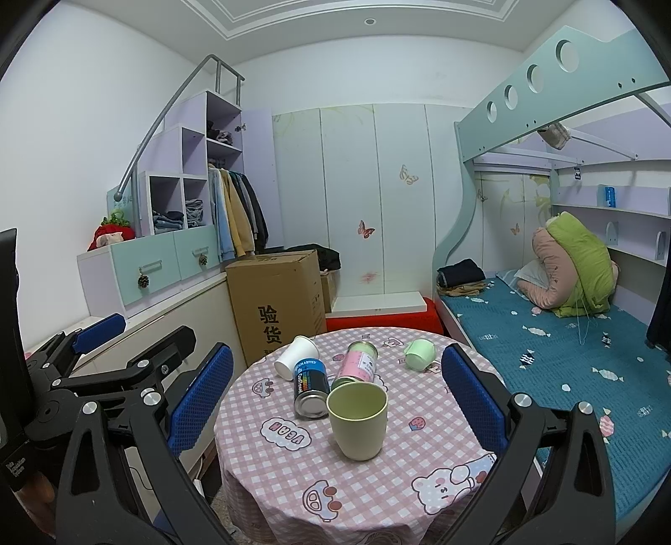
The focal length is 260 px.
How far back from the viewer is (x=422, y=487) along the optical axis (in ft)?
0.771

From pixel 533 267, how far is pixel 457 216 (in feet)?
2.249

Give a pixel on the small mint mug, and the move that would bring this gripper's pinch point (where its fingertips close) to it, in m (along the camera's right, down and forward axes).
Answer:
(420,354), offset (0.171, 0.129, 0.356)

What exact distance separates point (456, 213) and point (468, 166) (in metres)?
0.378

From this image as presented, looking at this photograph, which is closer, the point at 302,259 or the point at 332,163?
the point at 302,259

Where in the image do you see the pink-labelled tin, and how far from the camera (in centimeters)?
[359,367], 44.3 centimeters

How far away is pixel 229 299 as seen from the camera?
1.347m

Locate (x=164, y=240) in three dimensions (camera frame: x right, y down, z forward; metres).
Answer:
(-0.771, -0.145, 0.986)

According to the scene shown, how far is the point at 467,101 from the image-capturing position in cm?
152.9

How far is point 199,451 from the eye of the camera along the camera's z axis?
0.883 m

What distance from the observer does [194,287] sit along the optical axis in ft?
3.791

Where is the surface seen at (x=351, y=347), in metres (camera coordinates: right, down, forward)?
(0.035, 0.157, 0.526)

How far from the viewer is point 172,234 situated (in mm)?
1033

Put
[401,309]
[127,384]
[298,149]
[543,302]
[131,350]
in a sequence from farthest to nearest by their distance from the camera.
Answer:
[298,149]
[401,309]
[543,302]
[131,350]
[127,384]

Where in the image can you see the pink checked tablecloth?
(378, 495)

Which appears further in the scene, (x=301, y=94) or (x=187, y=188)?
(x=301, y=94)

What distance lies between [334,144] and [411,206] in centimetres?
73.3

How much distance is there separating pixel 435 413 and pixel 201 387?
41.7cm

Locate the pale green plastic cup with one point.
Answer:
(357, 421)

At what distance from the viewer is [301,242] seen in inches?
76.83

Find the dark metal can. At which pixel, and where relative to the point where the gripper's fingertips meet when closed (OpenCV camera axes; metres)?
[310, 390], offset (-0.040, 0.155, 0.260)

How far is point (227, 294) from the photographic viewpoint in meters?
1.335
